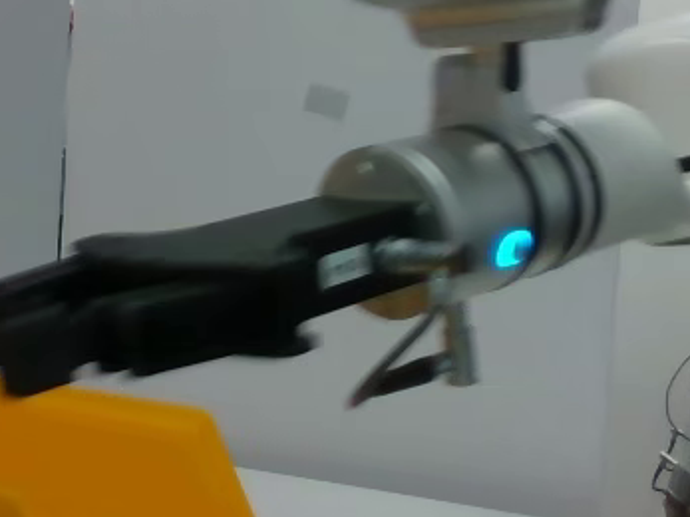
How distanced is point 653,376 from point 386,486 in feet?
6.26

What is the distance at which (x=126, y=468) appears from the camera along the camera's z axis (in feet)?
1.66

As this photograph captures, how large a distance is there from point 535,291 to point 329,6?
244mm

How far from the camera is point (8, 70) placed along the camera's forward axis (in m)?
0.82

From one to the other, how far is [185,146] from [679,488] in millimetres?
1385

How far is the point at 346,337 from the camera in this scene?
2.852ft

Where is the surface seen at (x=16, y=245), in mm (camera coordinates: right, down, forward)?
(-236, -9, 854)

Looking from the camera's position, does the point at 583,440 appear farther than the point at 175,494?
Yes

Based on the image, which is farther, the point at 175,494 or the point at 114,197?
the point at 114,197

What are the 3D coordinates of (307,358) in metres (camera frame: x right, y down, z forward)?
(-0.027, 0.072, 0.877)

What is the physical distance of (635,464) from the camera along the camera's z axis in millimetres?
2696

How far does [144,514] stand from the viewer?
505mm

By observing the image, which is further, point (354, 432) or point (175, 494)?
point (354, 432)

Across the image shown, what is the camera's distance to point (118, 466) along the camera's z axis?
50.7 centimetres

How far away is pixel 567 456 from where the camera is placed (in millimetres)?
849

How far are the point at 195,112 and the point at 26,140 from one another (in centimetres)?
12.4

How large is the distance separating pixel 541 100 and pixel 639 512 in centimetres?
202.3

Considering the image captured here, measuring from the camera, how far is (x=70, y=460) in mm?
515

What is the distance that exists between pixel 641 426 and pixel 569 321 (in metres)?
1.93

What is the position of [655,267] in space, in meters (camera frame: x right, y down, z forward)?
(0.651, 0.017, 2.670)

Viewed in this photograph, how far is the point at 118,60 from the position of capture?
0.89m
